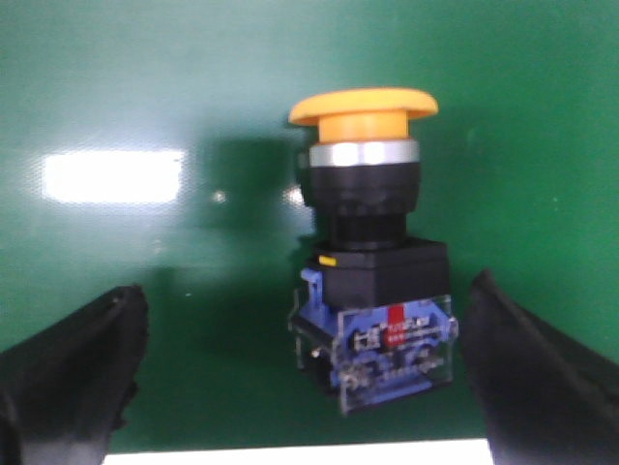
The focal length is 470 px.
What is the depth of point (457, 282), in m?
0.152
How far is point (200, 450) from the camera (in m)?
0.147
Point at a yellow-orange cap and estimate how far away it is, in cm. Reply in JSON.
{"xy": [377, 113], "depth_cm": 11.8}
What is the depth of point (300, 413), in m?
0.149
